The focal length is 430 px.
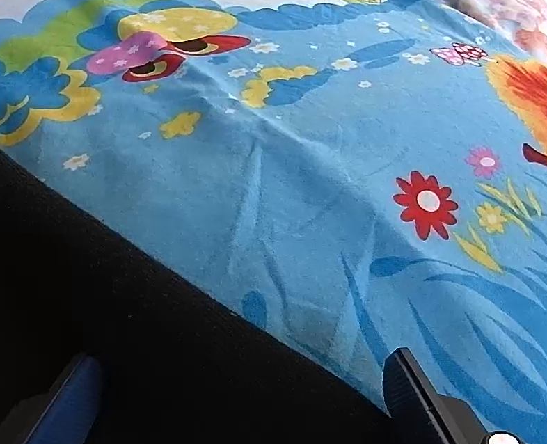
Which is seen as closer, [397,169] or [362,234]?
[362,234]

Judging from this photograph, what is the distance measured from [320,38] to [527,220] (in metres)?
0.18

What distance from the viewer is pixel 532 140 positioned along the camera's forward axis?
22.6 cm

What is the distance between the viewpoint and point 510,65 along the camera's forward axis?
11.43 inches

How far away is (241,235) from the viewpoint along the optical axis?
15.5cm

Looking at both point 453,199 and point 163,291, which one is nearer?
point 163,291

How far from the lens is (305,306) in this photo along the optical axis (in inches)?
5.48

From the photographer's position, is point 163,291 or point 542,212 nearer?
point 163,291

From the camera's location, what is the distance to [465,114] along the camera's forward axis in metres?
0.23

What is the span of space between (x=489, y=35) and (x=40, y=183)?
14.31 inches

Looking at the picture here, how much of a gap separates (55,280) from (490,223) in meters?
0.18

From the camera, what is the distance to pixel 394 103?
22.8 cm

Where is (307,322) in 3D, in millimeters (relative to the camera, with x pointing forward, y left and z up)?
(136, -11, -32)

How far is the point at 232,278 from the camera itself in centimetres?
14.3

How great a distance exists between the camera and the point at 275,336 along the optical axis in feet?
0.43

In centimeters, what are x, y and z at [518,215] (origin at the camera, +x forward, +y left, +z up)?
(18.2, -11.7, 0.5)

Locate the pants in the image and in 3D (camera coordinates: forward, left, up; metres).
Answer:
(6, 273), at (0.132, 0.096, -0.017)

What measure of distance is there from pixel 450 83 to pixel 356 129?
99 millimetres
